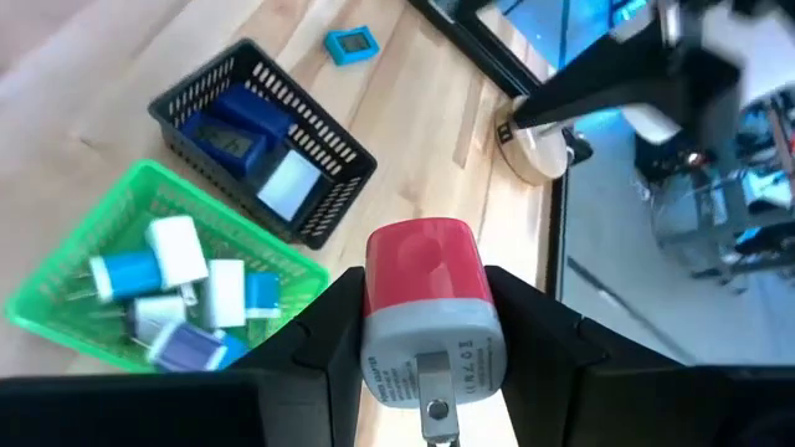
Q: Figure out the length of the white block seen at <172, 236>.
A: ~4.6 cm.
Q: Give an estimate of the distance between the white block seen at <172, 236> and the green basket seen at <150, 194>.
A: ~3.6 cm.
